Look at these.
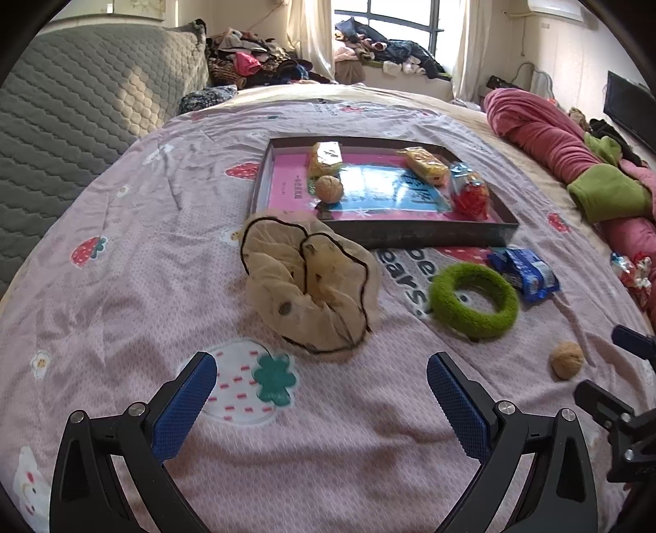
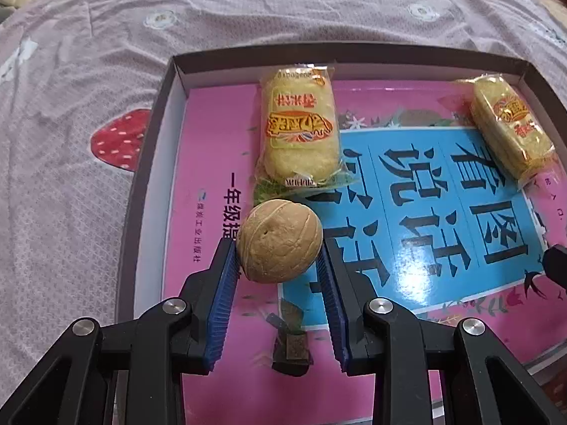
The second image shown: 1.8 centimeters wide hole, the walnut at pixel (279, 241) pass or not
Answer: no
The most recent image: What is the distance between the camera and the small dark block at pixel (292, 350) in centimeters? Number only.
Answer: 12.4
